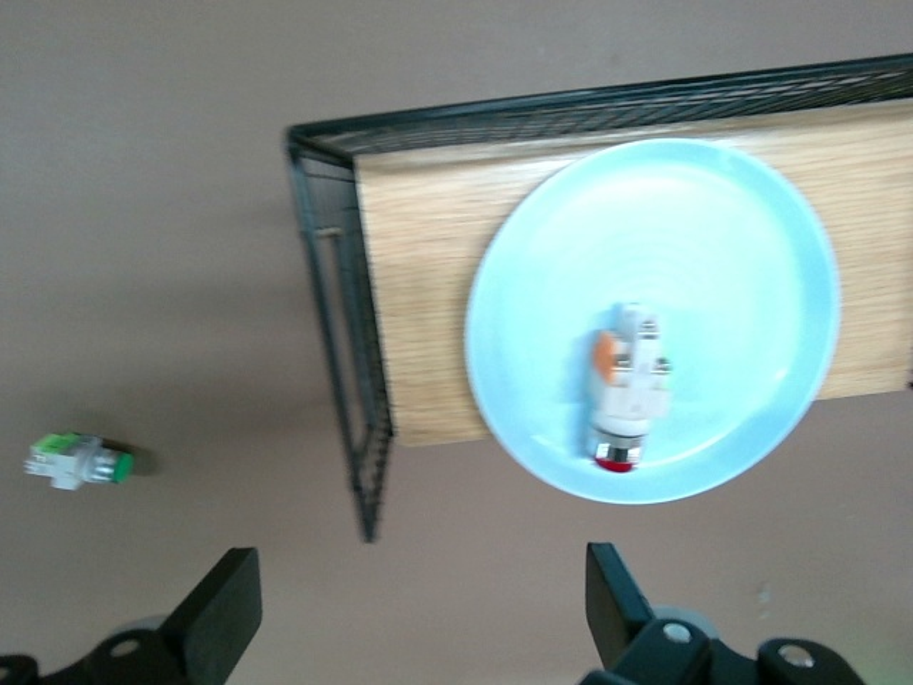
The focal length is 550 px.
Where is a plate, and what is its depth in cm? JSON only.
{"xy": [689, 229], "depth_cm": 27.3}
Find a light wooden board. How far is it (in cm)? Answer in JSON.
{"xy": [435, 206], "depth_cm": 26.7}
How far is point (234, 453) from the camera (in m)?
0.47
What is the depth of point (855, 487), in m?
0.51
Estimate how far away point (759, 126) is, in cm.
26.5
